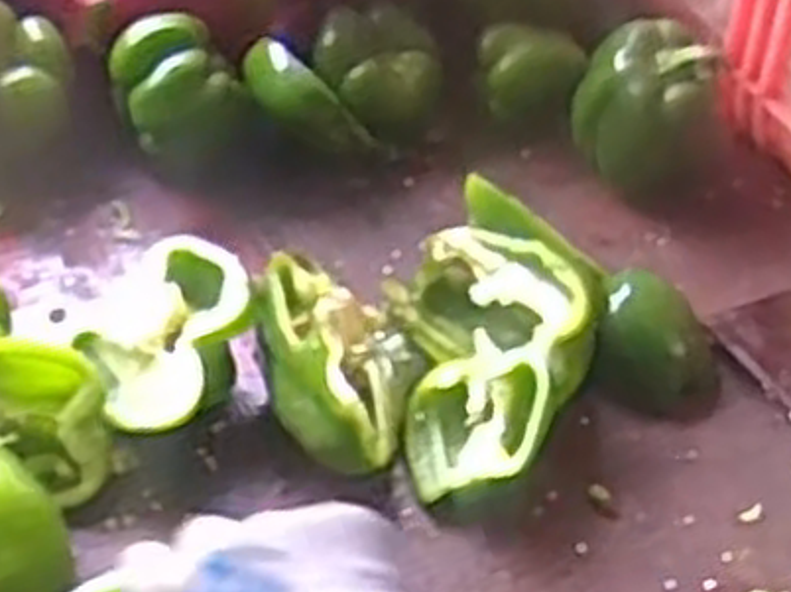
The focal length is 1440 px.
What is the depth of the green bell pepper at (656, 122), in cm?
79.0
